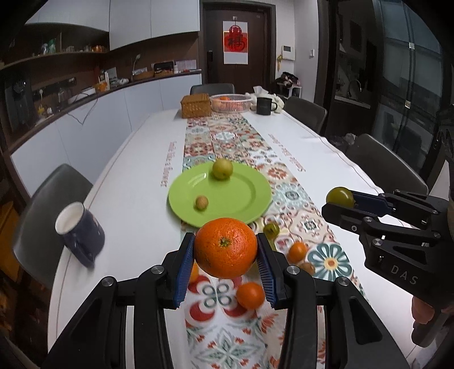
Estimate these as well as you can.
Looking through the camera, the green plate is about 0.373 m away.
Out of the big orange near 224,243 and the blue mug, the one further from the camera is the blue mug.
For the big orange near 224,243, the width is 0.038 m.
